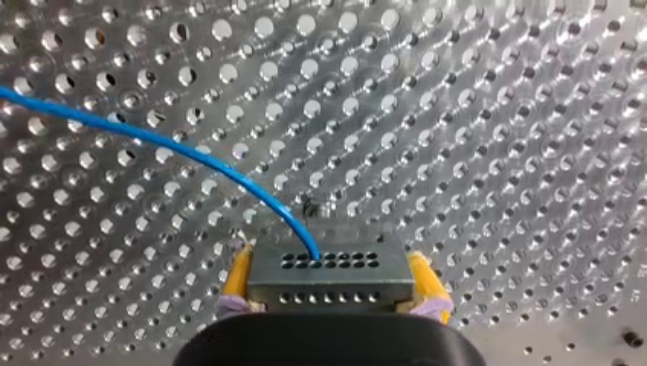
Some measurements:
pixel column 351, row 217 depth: 27 cm.
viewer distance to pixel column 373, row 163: 25 cm.
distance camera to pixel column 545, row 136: 25 cm.
